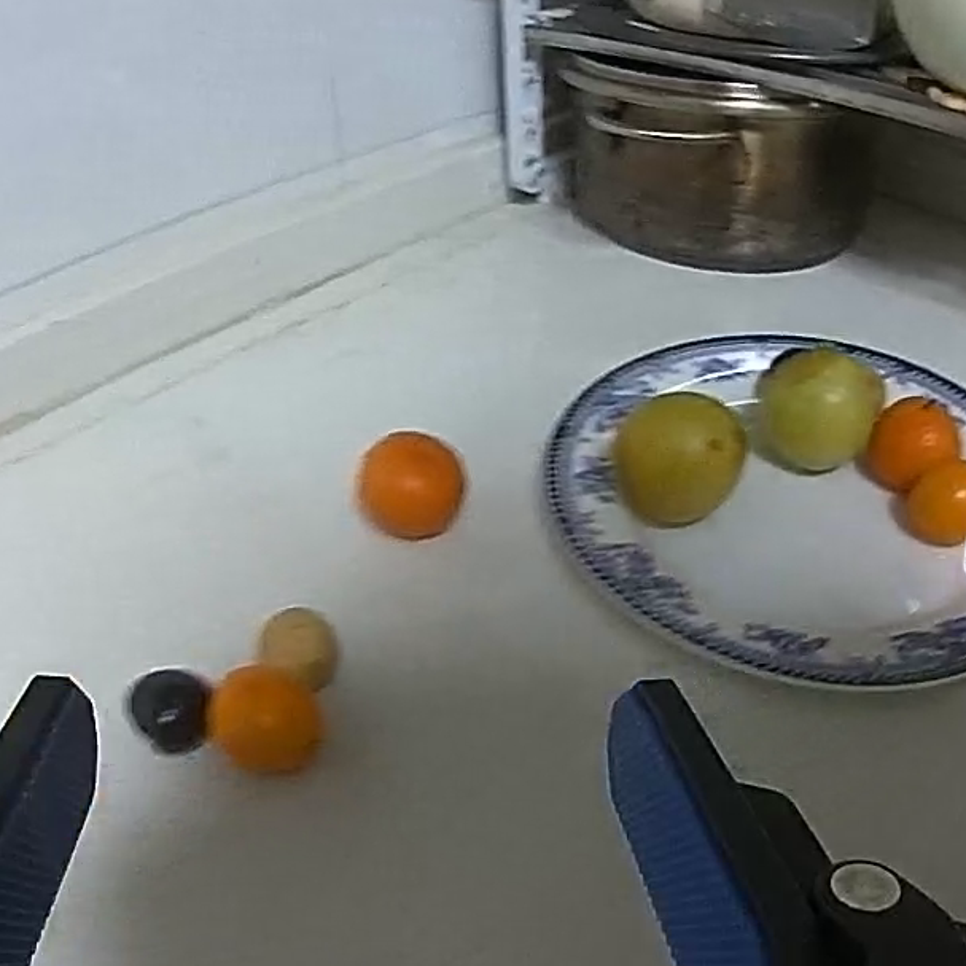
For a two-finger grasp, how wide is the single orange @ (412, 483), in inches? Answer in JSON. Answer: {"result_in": 1.6}
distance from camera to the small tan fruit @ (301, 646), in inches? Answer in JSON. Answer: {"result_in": 11.7}
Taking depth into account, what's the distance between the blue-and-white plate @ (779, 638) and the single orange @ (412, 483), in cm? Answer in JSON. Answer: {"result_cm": 13.9}
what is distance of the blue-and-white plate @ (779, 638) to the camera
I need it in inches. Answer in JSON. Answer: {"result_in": 11.4}
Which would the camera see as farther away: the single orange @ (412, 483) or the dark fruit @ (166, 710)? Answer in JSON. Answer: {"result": "single orange"}
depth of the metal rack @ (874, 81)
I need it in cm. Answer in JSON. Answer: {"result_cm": 42.2}
